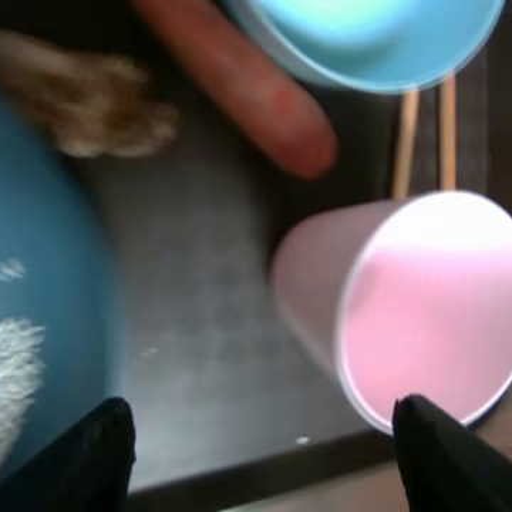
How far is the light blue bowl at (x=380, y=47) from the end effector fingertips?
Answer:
16.6 centimeters
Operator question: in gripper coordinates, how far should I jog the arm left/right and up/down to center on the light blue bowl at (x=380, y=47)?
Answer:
right by 4.9 centimeters, then up by 6.6 centimeters
